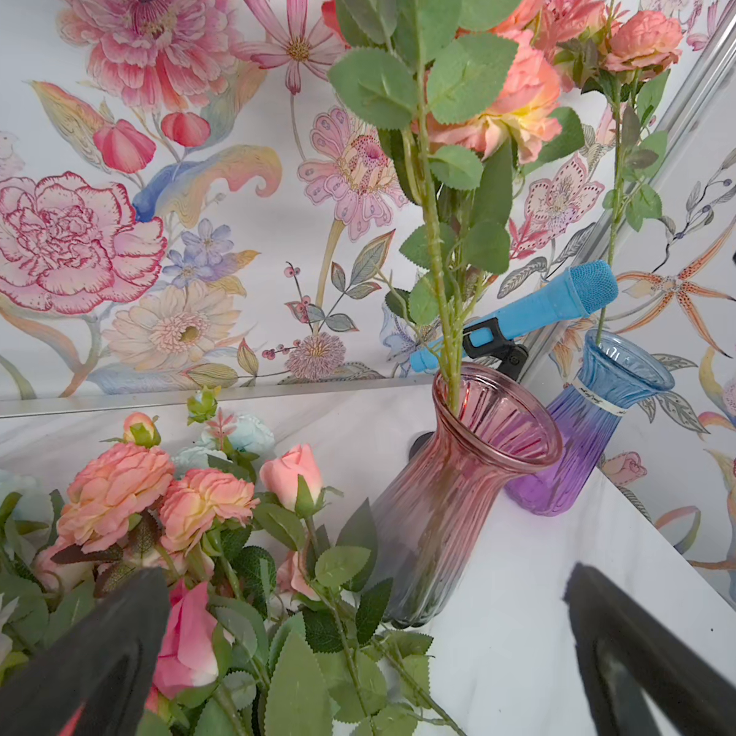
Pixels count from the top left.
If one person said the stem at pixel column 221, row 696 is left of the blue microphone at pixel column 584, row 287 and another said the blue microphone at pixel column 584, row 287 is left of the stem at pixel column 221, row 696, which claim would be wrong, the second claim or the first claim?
the second claim
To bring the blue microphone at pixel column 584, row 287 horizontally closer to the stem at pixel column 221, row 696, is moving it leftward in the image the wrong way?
no
